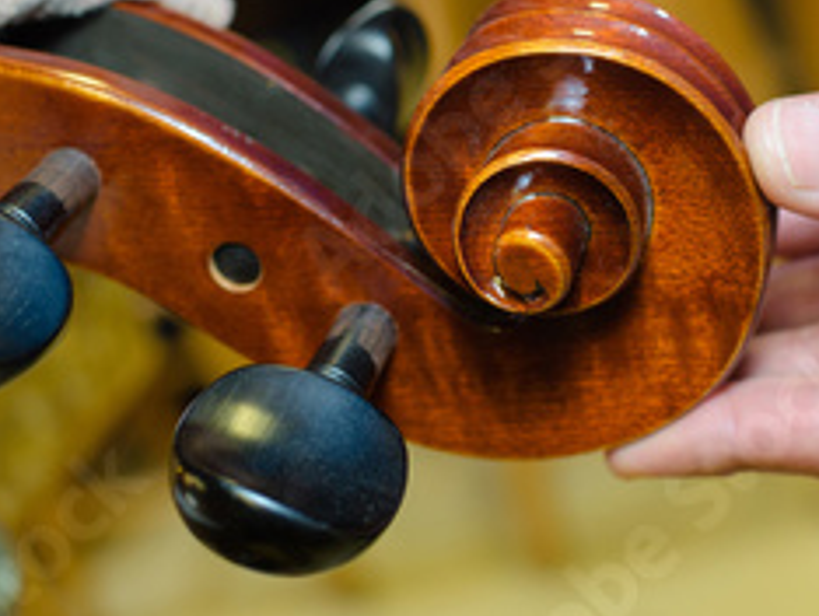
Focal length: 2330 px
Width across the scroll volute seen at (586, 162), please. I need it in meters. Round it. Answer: 0.06 m, roughly.
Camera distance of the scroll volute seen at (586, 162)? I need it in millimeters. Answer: The depth is 397 mm.
